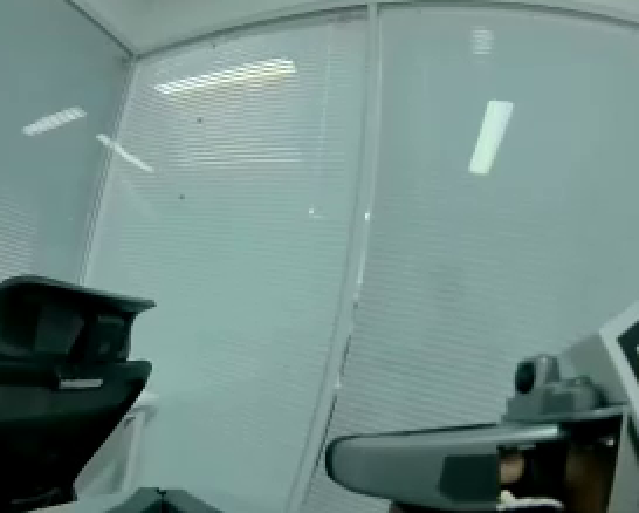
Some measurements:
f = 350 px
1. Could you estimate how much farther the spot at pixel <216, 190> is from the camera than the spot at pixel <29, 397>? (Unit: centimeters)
around 95.4cm
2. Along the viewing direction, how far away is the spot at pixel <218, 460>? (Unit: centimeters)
around 109.3cm
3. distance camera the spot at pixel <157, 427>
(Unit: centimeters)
around 115.3cm
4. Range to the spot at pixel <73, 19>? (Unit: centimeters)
around 124.2cm
